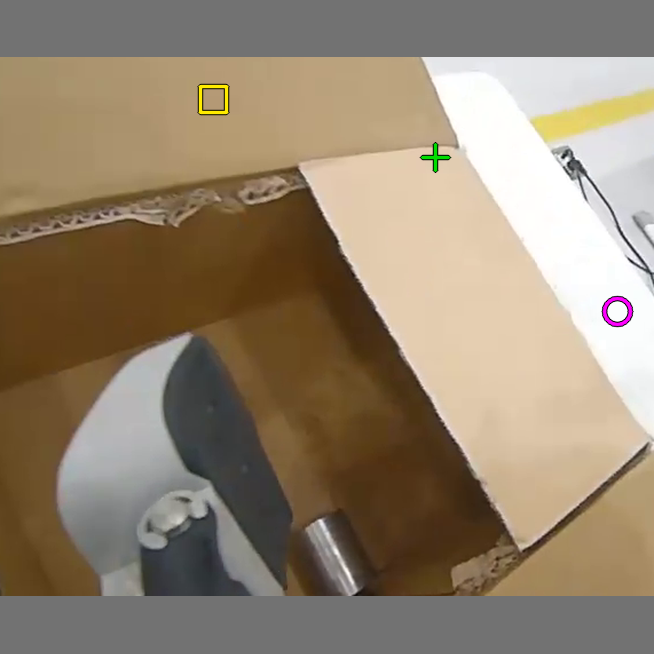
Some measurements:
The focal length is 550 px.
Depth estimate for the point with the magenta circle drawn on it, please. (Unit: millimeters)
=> 545
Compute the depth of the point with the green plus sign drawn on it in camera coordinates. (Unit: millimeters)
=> 343
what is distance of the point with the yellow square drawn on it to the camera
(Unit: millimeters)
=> 296
